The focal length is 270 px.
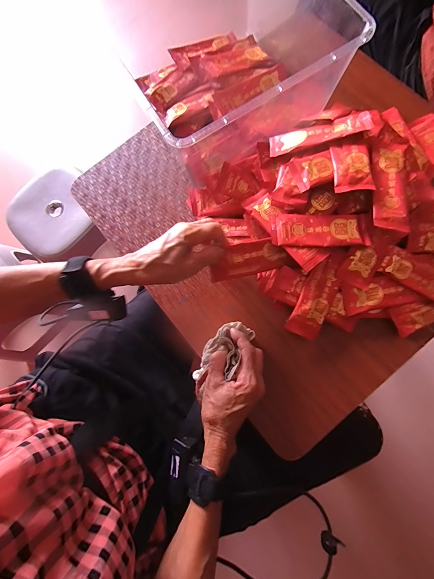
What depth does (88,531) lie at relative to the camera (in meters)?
0.244

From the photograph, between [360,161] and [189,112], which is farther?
[189,112]

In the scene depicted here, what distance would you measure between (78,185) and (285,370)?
18.51 inches

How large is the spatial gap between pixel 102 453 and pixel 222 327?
0.682 ft

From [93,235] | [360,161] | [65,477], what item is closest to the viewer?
[65,477]

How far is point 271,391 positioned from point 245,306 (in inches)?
5.28

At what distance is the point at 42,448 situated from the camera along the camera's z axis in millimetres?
239

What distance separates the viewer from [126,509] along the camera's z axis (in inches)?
12.26

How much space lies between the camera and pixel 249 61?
481mm

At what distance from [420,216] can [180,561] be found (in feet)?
1.771

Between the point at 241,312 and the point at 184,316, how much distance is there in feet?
0.297

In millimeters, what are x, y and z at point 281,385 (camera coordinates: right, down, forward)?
(98, 145, 415)

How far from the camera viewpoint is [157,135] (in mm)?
489

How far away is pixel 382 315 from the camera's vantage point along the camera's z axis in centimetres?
39.6

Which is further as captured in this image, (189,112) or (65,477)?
(189,112)

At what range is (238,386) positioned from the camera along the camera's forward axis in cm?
33.6

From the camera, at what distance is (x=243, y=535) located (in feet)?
4.640

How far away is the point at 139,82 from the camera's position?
496mm

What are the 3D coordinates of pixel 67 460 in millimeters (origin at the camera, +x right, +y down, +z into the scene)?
(-141, 161, 259)

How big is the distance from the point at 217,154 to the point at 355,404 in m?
0.432

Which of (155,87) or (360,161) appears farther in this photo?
(155,87)

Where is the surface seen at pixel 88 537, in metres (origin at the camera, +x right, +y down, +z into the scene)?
(-0.112, 0.216, 0.239)

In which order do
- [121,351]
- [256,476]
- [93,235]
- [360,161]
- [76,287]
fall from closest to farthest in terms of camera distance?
[76,287]
[360,161]
[256,476]
[121,351]
[93,235]
